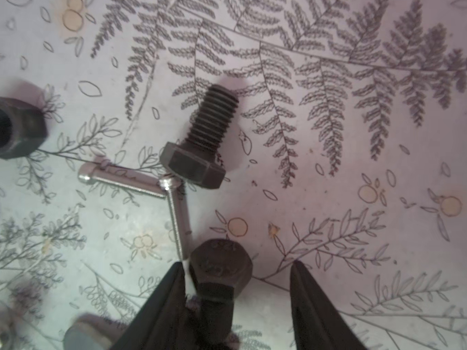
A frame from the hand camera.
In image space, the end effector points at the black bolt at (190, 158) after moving up.
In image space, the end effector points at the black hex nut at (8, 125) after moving up.
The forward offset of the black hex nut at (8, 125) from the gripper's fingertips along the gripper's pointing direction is 3 cm.
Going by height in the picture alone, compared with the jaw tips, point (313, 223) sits higher.
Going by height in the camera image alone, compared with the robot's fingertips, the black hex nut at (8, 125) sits higher.
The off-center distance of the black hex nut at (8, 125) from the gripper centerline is 10 cm to the left.
